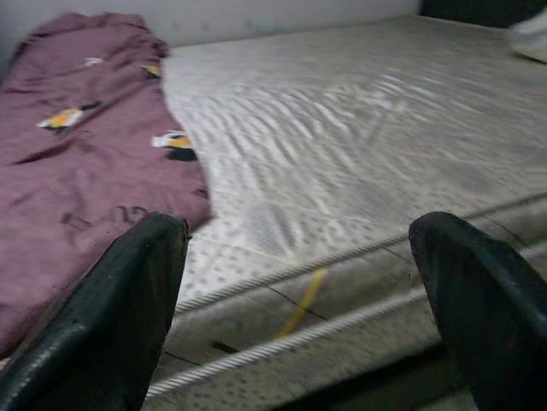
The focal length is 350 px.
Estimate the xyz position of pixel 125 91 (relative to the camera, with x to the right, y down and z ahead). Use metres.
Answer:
(-0.360, -0.267, 0.836)

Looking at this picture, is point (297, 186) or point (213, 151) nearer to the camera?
point (297, 186)

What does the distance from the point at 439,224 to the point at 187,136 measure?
2.056ft

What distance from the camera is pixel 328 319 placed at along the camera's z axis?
0.378 m

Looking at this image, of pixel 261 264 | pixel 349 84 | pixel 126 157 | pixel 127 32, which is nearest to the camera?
pixel 261 264

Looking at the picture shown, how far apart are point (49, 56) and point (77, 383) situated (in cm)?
126.9

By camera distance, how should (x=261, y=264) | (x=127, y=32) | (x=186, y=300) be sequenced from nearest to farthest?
(x=186, y=300), (x=261, y=264), (x=127, y=32)

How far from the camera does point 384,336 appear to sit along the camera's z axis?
0.427 metres

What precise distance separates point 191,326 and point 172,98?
0.669 metres

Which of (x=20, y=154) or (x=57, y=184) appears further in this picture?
(x=20, y=154)

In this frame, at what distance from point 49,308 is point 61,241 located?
0.063 m

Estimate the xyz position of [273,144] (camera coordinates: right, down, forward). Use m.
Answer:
(-0.002, -0.102, 0.618)

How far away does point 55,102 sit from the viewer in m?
0.803

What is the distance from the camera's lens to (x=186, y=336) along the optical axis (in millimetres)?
334

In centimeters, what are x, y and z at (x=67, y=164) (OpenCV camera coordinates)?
(-33.9, -6.1, 56.7)

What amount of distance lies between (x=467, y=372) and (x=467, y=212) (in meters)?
0.406

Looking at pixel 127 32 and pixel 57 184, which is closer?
pixel 57 184

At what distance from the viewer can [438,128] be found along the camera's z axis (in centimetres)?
62.8

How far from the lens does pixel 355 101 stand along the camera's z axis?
2.511ft

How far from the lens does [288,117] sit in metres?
0.712

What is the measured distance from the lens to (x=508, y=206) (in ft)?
1.441

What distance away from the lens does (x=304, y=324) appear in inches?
14.59

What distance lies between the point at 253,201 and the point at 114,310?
0.419m
